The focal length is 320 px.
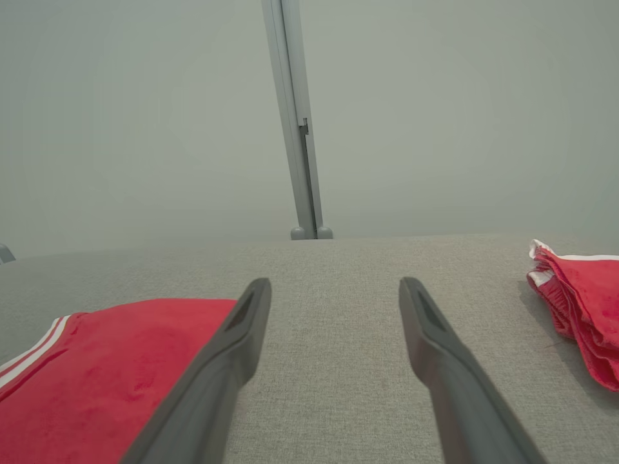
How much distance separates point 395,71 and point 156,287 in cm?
60.1

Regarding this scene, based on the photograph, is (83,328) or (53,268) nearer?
(83,328)

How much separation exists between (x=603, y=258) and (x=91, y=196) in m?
1.117

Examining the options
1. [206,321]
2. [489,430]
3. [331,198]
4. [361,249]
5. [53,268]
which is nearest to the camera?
[489,430]

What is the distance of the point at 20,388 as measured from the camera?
0.793 ft

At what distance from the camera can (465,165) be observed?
2.344 ft

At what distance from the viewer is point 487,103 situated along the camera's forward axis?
0.655 meters

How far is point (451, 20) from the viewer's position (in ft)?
1.999

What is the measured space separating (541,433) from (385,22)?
69.8 cm

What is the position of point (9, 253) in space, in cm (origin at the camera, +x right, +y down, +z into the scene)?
(-99.9, 7.2, 107.6)

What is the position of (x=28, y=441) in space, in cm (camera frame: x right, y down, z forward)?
(-19.5, 14.5, 21.0)

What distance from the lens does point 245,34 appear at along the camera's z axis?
27.18 inches

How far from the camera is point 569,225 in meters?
0.714

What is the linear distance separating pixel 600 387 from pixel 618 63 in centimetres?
68.2

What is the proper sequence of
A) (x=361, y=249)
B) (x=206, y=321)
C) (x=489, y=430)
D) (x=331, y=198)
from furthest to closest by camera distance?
(x=331, y=198) > (x=361, y=249) > (x=206, y=321) > (x=489, y=430)

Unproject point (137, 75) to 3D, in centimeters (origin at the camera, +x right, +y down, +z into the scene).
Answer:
(-39.2, -35.5, 76.4)

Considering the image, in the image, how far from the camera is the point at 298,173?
80.3 centimetres

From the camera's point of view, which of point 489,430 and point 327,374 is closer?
point 489,430

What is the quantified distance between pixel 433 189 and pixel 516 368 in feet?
1.854

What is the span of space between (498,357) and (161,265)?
1.485ft

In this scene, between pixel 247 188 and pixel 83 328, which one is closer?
pixel 83 328

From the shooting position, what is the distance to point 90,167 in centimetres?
88.8

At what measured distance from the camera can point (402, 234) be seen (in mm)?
819
